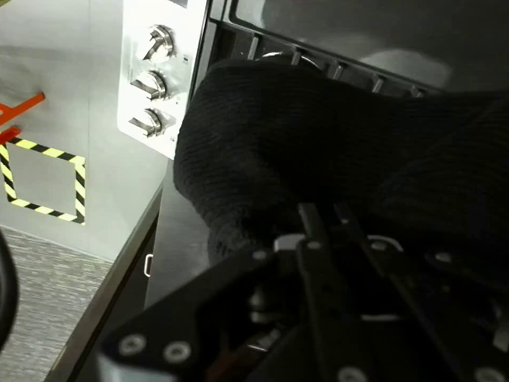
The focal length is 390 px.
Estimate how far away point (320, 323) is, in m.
0.08
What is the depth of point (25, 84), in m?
1.77
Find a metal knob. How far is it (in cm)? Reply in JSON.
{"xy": [149, 83], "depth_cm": 59.5}
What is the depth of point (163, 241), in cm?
93.6
